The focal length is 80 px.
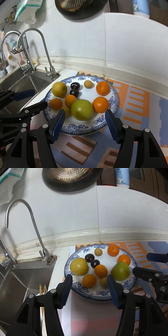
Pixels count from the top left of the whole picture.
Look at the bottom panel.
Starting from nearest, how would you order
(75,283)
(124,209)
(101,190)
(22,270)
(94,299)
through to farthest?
(94,299), (75,283), (101,190), (124,209), (22,270)

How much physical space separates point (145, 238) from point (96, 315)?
42.6cm

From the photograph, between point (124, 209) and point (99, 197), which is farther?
point (124, 209)

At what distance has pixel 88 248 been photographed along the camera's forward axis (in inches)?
11.86

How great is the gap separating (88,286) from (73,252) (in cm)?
17.1

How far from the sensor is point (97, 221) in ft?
1.022

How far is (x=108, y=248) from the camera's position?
0.256m

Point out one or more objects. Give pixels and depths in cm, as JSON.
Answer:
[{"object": "orange", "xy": [89, 281], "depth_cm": 17.2}, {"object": "small brownish fruit", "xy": [103, 281], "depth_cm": 17.1}, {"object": "green pear", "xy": [120, 271], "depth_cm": 15.7}, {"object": "plate", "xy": [99, 295], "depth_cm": 15.3}]

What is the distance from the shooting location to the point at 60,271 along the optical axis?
244 mm

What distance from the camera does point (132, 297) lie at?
0.192 ft

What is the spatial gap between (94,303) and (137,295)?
0.115 meters

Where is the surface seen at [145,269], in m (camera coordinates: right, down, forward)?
(0.094, 0.026, 0.093)

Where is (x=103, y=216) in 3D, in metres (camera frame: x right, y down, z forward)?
(0.080, -0.146, 0.297)

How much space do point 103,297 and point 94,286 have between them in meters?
0.041

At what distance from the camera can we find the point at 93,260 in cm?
22.6

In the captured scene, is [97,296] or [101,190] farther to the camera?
[101,190]

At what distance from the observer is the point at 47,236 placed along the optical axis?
34.4 centimetres

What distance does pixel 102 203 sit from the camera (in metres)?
0.263
